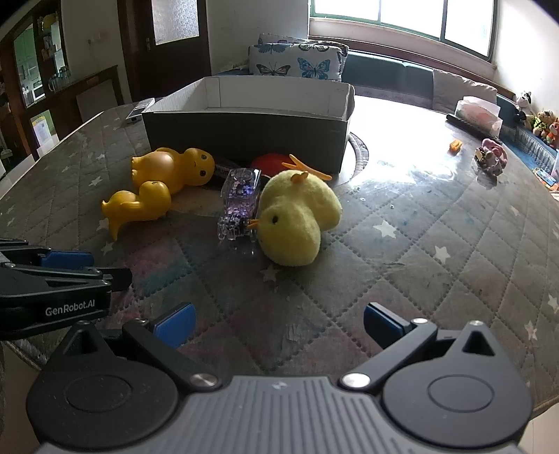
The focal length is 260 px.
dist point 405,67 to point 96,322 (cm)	211.7
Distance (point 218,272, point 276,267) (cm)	4.6
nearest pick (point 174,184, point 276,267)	point 276,267
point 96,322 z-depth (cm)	16.3
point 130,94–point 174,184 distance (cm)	248.5
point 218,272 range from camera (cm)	20.0
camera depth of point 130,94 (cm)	187.8
